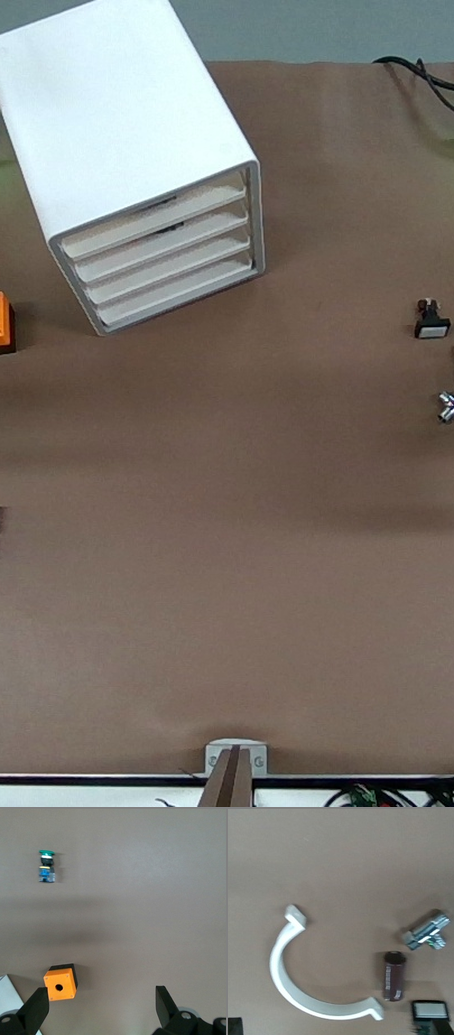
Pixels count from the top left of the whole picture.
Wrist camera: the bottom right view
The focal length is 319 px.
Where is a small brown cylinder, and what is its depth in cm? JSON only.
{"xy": [394, 977], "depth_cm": 40.2}
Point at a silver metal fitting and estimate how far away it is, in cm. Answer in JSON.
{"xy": [426, 931], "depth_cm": 38.0}
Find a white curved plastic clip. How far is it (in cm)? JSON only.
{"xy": [294, 993], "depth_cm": 43.7}
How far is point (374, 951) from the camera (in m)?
0.417
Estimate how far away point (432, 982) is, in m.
0.437
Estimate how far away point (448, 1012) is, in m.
0.439
